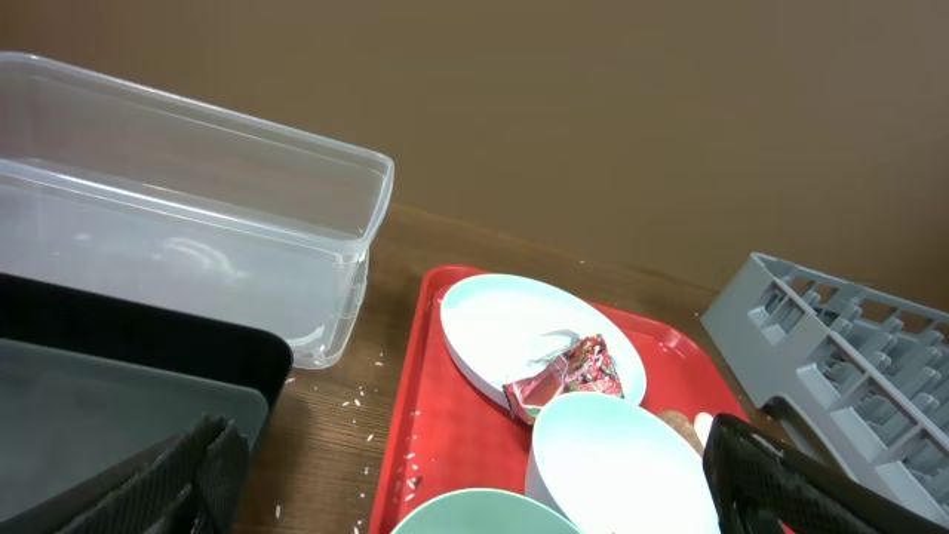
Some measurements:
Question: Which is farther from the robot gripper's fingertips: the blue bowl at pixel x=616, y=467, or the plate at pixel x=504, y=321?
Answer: The plate.

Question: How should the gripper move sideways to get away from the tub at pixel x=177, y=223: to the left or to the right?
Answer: Right.

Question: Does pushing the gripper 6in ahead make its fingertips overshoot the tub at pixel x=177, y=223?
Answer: Nope.

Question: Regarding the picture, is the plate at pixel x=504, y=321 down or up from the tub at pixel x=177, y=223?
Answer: Down.

